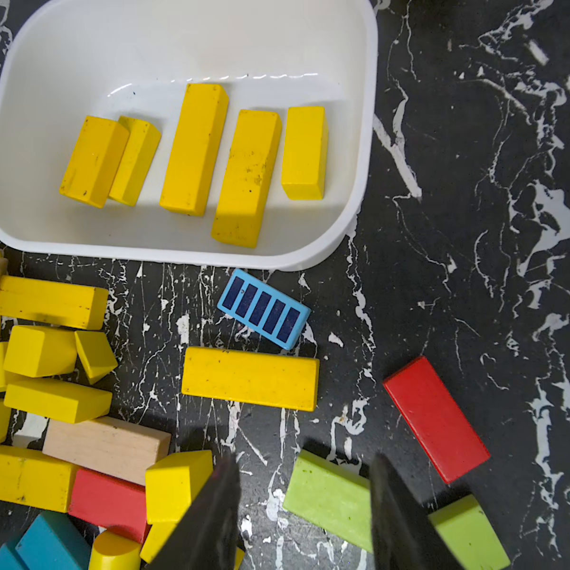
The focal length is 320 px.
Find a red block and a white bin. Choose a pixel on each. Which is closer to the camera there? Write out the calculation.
Red block: pixel (436, 419), depth ≈ 18.3 cm
White bin: pixel (26, 147), depth ≈ 22.3 cm
Compare the depths: 18.3 < 22.3
Answer: red block
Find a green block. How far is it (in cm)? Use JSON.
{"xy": [327, 493], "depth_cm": 18.9}
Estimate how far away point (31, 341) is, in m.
0.223
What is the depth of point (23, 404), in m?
0.218
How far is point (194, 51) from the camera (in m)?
0.235
